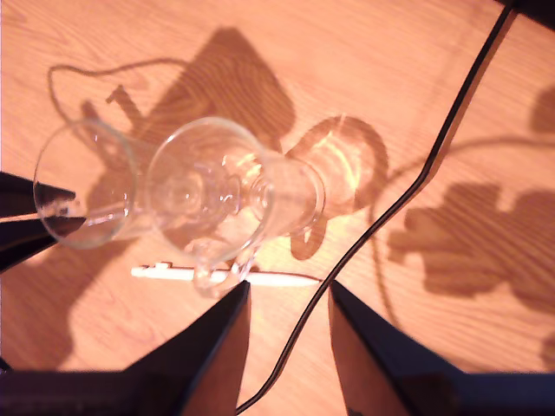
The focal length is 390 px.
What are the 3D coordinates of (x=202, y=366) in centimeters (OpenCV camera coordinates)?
(-1.6, 3.2, 8.1)

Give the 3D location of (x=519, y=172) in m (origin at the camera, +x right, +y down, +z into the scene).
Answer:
(0.139, -0.021, 0.232)

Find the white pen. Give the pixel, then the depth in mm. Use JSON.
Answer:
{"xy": [261, 277], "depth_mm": 278}

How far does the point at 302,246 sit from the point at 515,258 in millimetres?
130

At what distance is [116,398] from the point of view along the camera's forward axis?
0.176 feet

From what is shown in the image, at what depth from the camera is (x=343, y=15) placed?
268mm

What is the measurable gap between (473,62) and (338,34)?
88 millimetres

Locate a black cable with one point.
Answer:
(416,182)

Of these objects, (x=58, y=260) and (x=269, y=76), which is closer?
(x=269, y=76)

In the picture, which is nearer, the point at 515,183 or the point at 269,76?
the point at 515,183

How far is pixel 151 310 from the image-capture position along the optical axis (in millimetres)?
313

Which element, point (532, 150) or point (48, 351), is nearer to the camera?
point (532, 150)

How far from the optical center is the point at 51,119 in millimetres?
348

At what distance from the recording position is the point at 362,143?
10.31 inches

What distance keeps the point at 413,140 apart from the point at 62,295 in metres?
0.31

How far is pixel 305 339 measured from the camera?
272 millimetres

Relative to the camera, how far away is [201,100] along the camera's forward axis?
0.988 feet

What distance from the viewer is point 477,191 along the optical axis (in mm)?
239

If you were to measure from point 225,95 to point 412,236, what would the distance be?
0.550 feet
